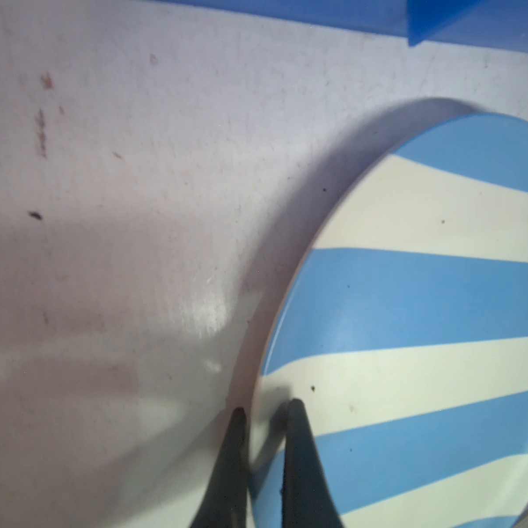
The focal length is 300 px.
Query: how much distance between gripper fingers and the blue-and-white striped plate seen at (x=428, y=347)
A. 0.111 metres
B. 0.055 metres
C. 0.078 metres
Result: C.
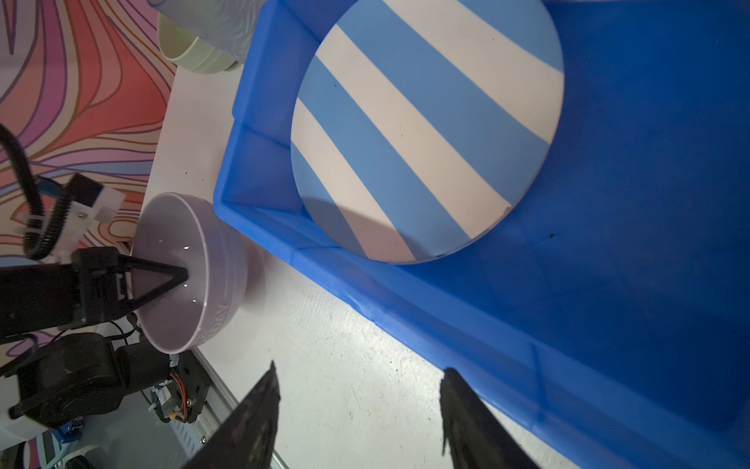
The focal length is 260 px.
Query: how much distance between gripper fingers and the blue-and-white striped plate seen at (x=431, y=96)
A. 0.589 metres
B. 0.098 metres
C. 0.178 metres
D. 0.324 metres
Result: C.
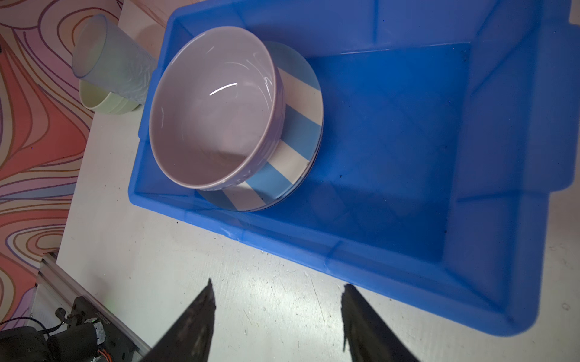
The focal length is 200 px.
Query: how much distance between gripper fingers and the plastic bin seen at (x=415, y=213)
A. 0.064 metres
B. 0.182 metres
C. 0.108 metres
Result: B.
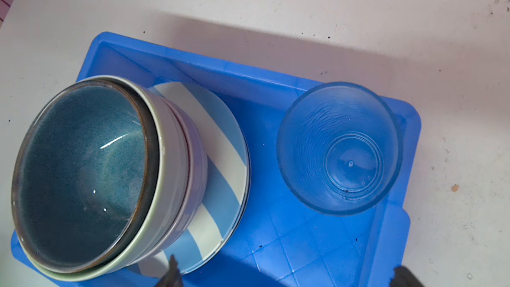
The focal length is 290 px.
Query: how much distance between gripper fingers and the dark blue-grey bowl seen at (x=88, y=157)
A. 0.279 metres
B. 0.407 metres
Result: A.
